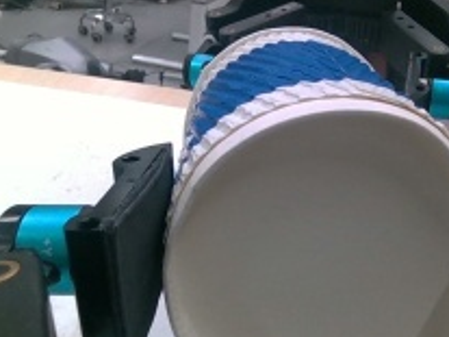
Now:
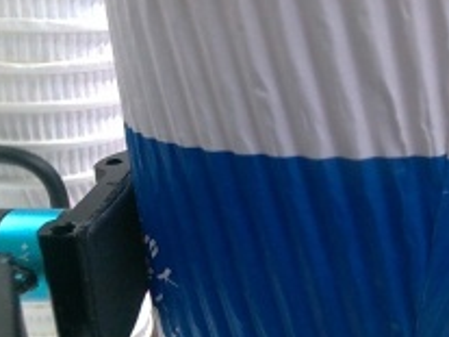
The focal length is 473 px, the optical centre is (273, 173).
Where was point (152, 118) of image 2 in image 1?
moved
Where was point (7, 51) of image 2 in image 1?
out of view
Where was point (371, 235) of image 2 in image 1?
moved
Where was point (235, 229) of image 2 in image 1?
moved
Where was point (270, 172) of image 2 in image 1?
moved
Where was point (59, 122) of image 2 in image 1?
out of view
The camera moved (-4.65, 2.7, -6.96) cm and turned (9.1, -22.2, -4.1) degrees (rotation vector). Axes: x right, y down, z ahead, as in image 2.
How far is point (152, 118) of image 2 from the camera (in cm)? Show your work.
Same point in image 1: it moved, so can't triangulate
Depth by eye ≈ 6.3 cm
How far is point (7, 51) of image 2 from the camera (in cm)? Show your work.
Same point in image 1: out of view, so can't triangulate
Depth by eye ≈ 16.0 cm
